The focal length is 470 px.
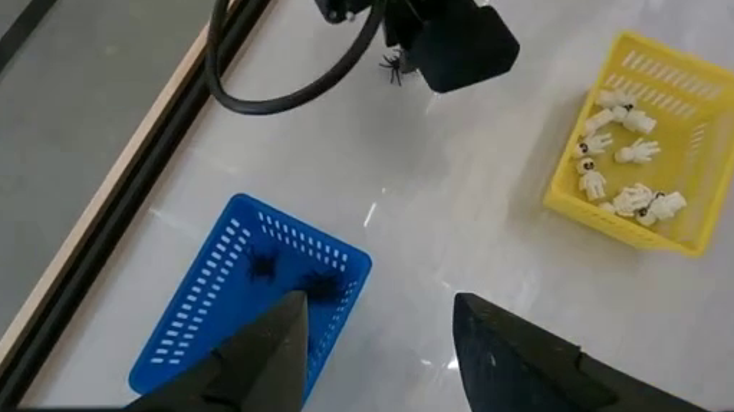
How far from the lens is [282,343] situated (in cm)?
7.6

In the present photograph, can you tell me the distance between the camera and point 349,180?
40.1cm

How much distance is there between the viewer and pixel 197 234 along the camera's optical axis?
38.4 cm

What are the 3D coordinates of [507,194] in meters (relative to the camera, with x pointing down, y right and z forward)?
(-0.009, 0.118, 0.401)

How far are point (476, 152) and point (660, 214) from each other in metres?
0.150

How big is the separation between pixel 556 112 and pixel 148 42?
1.324 meters

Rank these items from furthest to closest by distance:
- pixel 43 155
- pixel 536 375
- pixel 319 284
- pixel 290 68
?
pixel 43 155 → pixel 290 68 → pixel 319 284 → pixel 536 375

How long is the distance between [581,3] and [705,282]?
10.72 inches

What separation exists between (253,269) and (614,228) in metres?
0.283

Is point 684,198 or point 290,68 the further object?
point 290,68

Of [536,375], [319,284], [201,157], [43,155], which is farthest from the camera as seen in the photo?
[43,155]

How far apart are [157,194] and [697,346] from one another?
17.92 inches

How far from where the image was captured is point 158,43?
1377 millimetres

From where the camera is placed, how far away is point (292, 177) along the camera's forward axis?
0.400m

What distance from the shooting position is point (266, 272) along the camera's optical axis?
1.215 feet

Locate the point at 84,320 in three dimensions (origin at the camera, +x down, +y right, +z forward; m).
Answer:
(0.093, -0.231, 0.360)

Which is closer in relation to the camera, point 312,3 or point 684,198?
point 684,198

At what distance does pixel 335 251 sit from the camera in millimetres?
338

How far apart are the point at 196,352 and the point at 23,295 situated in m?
1.113

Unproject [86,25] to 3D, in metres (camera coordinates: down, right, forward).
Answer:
(-0.554, -0.858, 1.396)

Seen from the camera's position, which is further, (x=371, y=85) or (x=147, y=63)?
(x=147, y=63)

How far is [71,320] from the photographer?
0.359 m

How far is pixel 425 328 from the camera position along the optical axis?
36.8 cm
